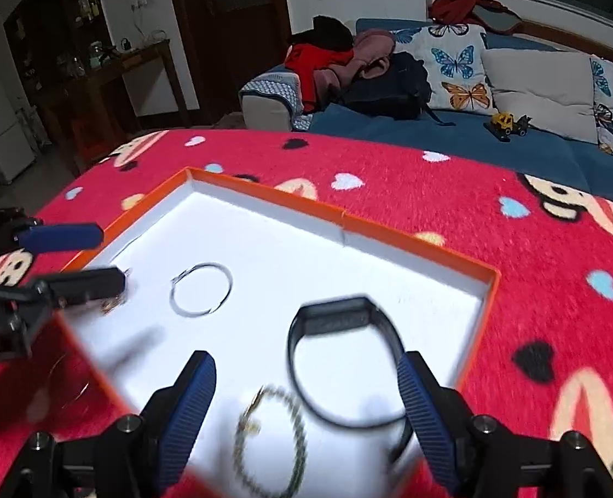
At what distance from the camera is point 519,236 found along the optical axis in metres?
0.24

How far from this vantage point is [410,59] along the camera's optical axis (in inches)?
48.64

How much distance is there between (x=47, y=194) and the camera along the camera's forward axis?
7.658 ft

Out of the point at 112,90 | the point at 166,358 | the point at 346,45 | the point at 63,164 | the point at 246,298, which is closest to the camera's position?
the point at 166,358

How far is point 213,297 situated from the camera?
0.770 ft

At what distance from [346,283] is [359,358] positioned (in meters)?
0.06

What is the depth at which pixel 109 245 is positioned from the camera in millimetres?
276

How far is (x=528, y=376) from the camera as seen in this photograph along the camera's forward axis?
0.16 m

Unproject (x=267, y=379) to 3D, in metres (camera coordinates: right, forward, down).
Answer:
(-0.023, 0.184, 0.075)

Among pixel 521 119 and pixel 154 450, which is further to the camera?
pixel 521 119

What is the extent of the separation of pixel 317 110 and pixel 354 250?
46.98 inches

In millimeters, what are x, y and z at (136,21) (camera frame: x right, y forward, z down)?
(-1352, 1971, -1847)

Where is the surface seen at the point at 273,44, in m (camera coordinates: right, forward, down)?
(-0.219, 1.950, -1.374)

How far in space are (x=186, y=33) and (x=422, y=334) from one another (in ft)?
8.43

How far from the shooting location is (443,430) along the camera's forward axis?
71 millimetres

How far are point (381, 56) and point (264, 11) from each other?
1092mm

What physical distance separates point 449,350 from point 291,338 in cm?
9.5

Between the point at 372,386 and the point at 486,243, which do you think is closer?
the point at 372,386

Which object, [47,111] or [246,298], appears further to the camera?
[47,111]

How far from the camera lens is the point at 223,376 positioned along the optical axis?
189 millimetres

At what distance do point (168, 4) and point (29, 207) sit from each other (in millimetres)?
2070

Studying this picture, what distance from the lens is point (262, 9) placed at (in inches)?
70.65

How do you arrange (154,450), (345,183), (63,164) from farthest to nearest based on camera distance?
(63,164), (345,183), (154,450)
